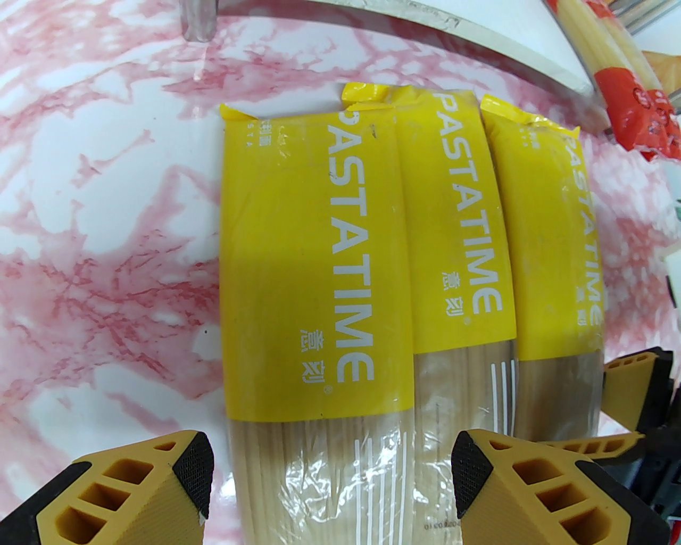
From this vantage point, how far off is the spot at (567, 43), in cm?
That's 20.8 centimetres.
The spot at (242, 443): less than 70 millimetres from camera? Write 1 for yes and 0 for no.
0
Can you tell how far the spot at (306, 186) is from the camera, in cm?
15.2 centimetres, roughly.
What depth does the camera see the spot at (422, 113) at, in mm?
Estimated at 181 millimetres.
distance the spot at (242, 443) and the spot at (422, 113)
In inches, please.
My estimate is 7.4 inches.
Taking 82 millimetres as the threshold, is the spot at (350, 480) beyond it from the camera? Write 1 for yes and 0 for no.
1
